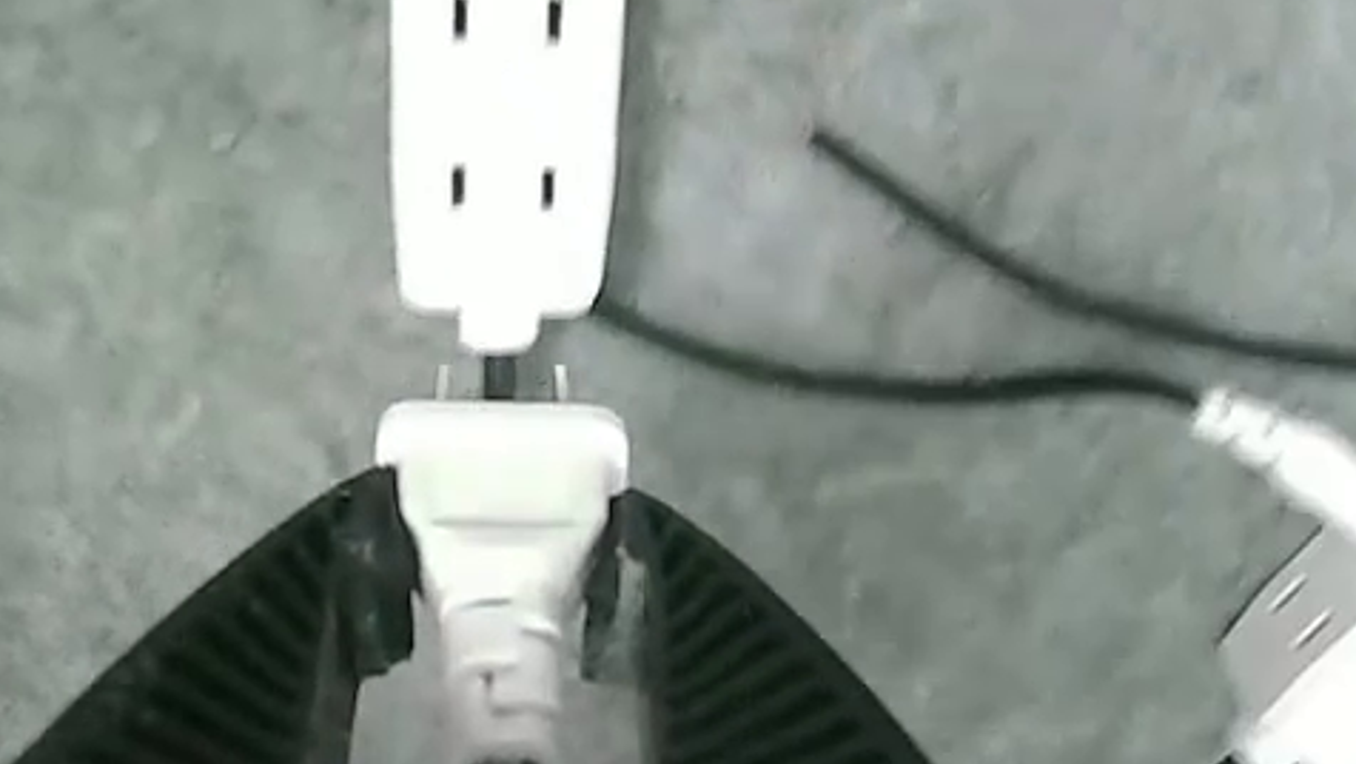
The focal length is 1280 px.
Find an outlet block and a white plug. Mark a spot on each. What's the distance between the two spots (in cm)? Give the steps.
Outlet block: at (511, 121), depth ~ 16.3 cm
White plug: at (505, 468), depth ~ 12.5 cm
Difference across the image ~ 4.0 cm
Depth difference = 16.3 - 12.5 = 3.8 cm
Distance = sqrt(difference across the image**2 + depth difference**2) = sqrt(4.0**2 + 3.8**2) = 5.5 cm
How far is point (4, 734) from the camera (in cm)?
23.6
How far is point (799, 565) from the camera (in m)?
0.219
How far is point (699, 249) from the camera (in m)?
0.194
